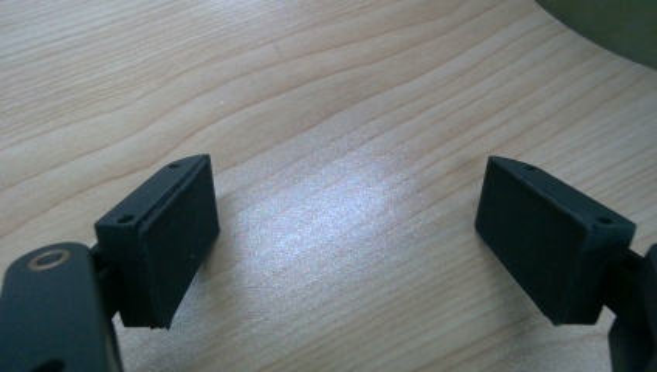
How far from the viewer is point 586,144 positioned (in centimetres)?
11.8

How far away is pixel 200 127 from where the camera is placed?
0.386 ft

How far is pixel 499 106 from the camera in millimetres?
124

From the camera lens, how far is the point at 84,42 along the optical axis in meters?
0.132

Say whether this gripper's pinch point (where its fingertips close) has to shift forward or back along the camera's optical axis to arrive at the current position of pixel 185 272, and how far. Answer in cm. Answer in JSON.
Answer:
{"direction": "back", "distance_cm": 2.9}

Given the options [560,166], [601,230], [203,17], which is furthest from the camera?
[203,17]

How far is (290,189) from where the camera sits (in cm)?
10.9

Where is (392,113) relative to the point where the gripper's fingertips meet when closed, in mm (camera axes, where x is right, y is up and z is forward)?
(19, 21, 14)

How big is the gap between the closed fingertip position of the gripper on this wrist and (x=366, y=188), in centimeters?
1.0

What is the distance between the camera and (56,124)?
117 mm

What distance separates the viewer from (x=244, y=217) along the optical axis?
10.5 cm

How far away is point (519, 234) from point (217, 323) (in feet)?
0.268

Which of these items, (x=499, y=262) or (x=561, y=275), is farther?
(x=499, y=262)

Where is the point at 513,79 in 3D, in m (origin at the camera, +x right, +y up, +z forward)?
(0.071, 0.041, 0.129)

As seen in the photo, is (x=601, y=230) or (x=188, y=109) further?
(x=188, y=109)

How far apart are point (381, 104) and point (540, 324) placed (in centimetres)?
8.5

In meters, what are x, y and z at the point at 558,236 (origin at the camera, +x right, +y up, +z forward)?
(0.047, -0.010, 0.069)

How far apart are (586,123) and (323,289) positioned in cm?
11.2

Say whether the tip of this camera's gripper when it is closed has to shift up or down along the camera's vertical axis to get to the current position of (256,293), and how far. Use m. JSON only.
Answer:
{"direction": "down", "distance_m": 0.035}

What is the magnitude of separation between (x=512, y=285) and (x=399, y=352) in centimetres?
3.9

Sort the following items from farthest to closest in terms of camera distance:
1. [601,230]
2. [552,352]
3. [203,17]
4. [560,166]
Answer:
[203,17]
[560,166]
[552,352]
[601,230]

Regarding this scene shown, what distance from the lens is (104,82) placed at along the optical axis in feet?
0.409

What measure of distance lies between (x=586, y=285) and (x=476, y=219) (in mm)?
41

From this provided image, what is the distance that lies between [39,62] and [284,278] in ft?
0.415

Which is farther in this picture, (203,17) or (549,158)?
(203,17)

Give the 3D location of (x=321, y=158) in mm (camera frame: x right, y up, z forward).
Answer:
(-2, 9, 114)

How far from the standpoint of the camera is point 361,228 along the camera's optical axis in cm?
10.4
